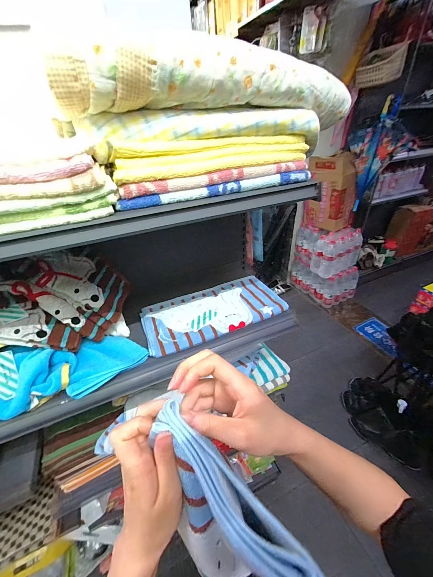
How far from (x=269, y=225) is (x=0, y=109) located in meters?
2.237

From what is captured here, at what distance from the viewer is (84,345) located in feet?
1.720

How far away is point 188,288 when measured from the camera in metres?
0.838

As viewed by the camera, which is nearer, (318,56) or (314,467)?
(314,467)

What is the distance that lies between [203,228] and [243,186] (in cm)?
40.0

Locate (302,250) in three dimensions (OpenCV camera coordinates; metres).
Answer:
(0.855, -0.380, 2.430)

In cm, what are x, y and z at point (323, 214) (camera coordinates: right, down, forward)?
(97.2, -67.5, 221.2)

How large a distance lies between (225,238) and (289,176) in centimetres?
40.1

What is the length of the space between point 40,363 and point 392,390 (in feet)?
5.730

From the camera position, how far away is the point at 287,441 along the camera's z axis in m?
0.216

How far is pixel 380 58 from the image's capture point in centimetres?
161.8

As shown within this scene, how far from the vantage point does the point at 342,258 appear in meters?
2.094

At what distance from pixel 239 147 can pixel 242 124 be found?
33 millimetres

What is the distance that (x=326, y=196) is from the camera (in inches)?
86.79

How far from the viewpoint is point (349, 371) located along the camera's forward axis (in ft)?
5.217

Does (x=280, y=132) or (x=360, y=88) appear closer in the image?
(x=280, y=132)

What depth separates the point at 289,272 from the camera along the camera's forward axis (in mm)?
2653

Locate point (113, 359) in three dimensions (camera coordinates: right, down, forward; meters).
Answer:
(-0.216, 0.148, 0.508)

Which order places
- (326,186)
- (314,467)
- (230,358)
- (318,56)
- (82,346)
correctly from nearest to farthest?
(314,467) < (82,346) < (230,358) < (318,56) < (326,186)

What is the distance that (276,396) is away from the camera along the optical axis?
2.746 feet

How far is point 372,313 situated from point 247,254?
6.895ft

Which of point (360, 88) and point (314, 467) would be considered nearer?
point (314, 467)

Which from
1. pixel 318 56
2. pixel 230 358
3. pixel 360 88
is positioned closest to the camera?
pixel 230 358
